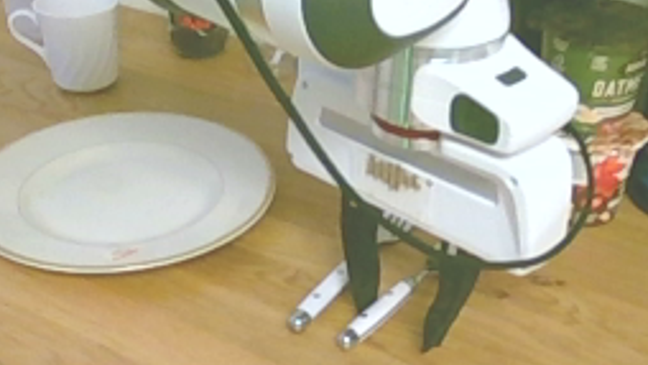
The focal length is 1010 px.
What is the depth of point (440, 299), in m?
0.646
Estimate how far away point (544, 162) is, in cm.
54.8
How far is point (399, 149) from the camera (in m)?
0.609
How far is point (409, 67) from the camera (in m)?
0.542
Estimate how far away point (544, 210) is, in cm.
55.5
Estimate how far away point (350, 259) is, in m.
0.692
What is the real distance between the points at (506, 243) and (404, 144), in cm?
8.7
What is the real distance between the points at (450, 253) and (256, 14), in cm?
21.4
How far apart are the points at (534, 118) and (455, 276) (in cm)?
12.8
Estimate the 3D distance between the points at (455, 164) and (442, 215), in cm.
3.4
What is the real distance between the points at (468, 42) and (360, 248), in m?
0.182
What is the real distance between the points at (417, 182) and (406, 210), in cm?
2.3
